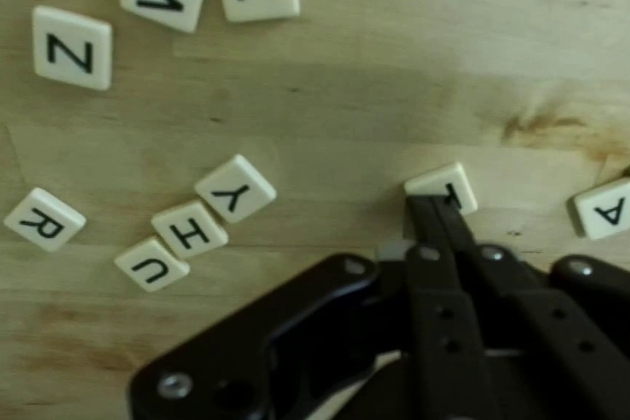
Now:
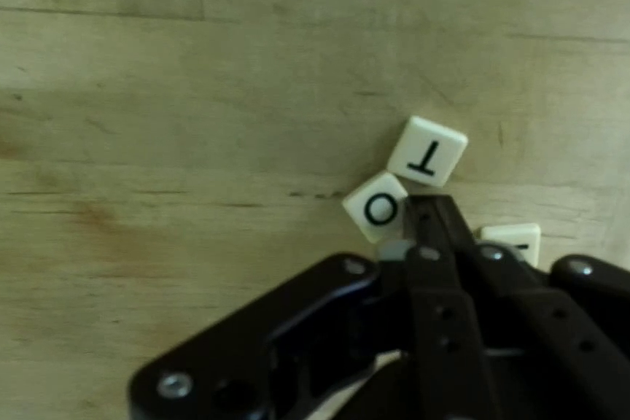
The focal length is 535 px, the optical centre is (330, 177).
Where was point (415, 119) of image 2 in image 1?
out of view
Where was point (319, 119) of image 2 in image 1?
out of view
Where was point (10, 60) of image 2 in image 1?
out of view
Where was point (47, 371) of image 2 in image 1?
out of view
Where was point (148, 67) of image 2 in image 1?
out of view
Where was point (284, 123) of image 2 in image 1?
out of view
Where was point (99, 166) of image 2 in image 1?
out of view
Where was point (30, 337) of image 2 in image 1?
out of view
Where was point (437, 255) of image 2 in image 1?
on the gripper
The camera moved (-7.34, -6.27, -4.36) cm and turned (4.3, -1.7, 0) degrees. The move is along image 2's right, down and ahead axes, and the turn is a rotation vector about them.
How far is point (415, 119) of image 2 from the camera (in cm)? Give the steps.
Same point in image 1: out of view, so can't triangulate
Estimated depth ≈ 15.7 cm
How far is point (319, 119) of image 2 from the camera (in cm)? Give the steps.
Same point in image 1: out of view, so can't triangulate
Estimated depth ≈ 15.9 cm
